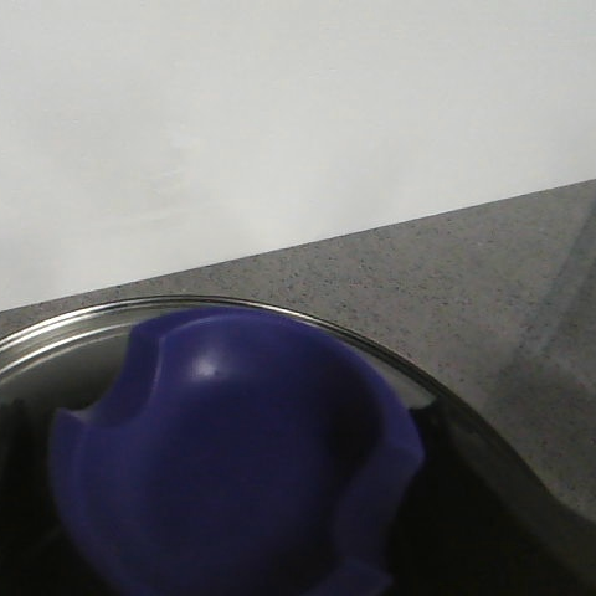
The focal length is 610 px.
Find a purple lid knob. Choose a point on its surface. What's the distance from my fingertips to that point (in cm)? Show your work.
Where the fingertips would meet: pixel (218, 447), depth ~ 11.6 cm
Purple lid knob: pixel (246, 460), depth ~ 10.9 cm
Ahead = object depth - fingertip depth = 10.9 - 11.6 = -0.7 cm
Right of the fingertips ~ 0.5 cm
Down from the fingertips ~ 0.0 cm
Straight-line distance = sqrt(ahead**2 + right**2 + down**2) = sqrt((-0.7)**2 + 0.5**2 + 0.0**2) = 0.9 cm
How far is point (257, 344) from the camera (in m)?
0.121
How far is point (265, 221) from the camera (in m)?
0.455
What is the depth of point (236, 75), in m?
0.368
